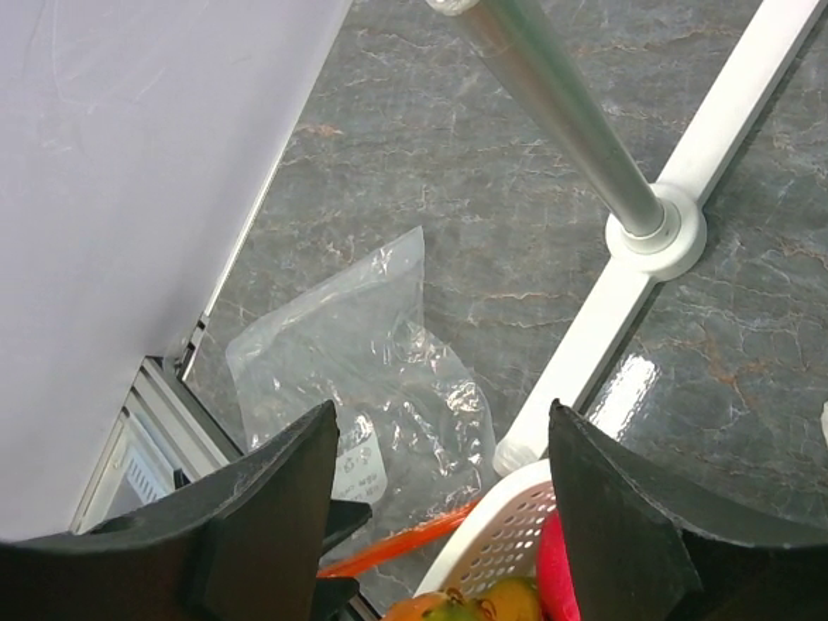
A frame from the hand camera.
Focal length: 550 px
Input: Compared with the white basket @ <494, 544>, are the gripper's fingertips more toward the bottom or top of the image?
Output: top
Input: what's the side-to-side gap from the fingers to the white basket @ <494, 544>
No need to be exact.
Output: right 0.03 m
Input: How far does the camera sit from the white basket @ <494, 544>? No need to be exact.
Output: 0.32 m
